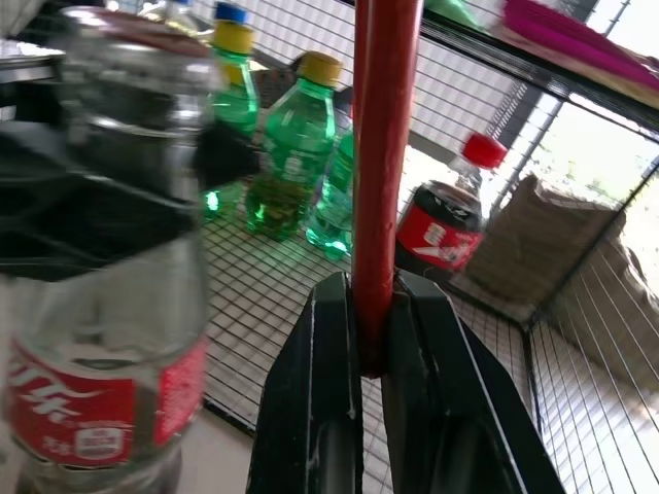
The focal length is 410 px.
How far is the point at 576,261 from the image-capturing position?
373 millimetres

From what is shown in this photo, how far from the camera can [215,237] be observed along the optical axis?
1.147 feet

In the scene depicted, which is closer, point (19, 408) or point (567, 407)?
point (19, 408)

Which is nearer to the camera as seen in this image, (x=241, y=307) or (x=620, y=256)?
(x=241, y=307)

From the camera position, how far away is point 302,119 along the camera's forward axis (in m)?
0.318

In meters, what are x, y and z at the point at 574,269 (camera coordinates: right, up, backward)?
(0.231, -0.021, -0.374)

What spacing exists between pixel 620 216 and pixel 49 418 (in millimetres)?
416

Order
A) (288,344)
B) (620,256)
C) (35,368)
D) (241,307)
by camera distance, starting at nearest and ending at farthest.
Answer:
(288,344) → (35,368) → (241,307) → (620,256)

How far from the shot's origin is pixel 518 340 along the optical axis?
385 millimetres

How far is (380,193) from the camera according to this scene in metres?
0.070

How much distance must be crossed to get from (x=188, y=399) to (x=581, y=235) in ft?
1.224

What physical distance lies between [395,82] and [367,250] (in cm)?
2.8

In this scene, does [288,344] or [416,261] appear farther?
[416,261]

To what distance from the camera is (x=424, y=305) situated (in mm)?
77

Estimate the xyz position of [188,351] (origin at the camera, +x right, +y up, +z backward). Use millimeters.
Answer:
(-41, -31, -121)

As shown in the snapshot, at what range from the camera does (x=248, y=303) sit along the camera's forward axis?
0.295 meters

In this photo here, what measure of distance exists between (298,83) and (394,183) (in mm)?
273

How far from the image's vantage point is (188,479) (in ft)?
0.613

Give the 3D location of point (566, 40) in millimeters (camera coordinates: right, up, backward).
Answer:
(89, 77, -149)

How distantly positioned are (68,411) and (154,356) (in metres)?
0.027

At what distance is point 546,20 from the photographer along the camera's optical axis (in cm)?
14.9

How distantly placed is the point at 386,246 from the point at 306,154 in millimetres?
264

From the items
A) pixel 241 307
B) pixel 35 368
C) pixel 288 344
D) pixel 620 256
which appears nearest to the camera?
pixel 288 344
